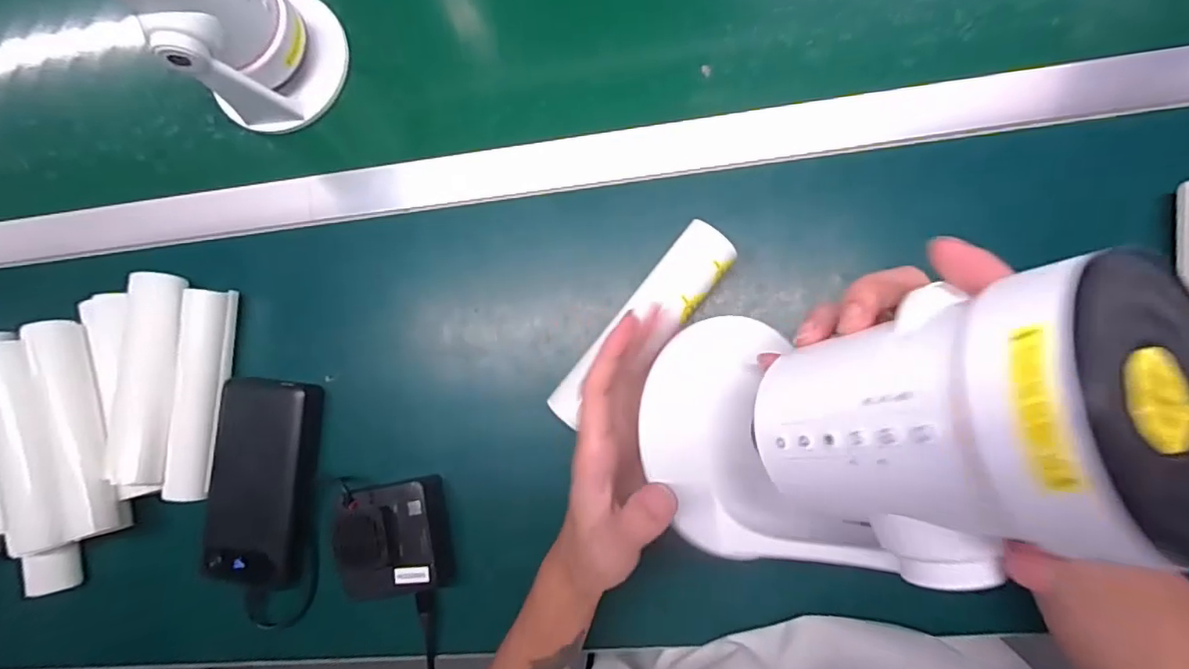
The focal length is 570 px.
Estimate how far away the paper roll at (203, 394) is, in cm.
45.2
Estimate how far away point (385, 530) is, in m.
0.40
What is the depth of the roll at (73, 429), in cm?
43.6
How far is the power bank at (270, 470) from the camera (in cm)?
45.3
